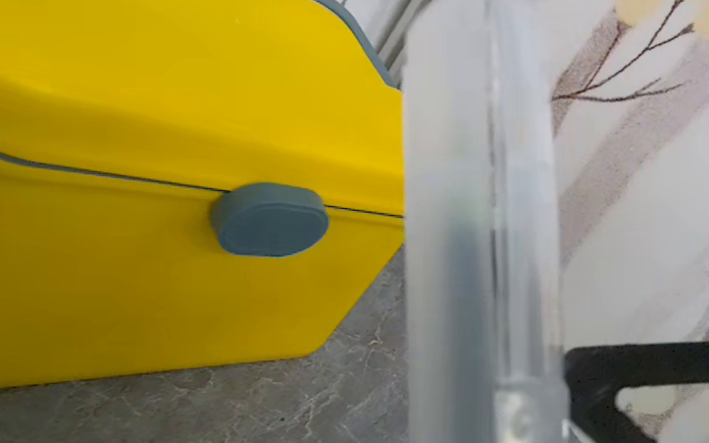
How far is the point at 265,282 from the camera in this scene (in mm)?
302

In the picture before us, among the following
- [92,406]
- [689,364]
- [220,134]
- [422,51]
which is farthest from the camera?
[92,406]

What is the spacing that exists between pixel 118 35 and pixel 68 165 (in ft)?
0.151

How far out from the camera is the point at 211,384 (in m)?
0.337

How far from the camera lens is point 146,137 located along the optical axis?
0.724ft

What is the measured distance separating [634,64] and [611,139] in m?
0.062

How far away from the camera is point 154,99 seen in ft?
0.723

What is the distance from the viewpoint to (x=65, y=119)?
0.207 meters

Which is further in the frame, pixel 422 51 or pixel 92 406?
pixel 92 406

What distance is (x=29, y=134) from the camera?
20.5 cm

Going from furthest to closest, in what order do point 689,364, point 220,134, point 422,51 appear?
point 220,134, point 689,364, point 422,51

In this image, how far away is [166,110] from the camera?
22.1 cm

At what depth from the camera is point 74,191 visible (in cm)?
22.5

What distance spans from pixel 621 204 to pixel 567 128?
85 millimetres

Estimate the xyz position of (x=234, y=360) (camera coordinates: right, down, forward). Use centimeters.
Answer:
(-6.1, 7.3, 34.7)

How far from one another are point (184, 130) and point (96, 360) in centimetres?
12.5

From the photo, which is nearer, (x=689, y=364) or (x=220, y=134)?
(x=689, y=364)

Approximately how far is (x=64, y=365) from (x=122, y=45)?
136mm

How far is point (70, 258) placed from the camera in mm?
245

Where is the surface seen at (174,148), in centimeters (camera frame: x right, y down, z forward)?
(-5.7, -2.1, 22.7)

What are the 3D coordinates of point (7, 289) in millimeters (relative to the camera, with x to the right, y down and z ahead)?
(-117, 25, 245)

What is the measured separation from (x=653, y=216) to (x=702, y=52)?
0.132 m
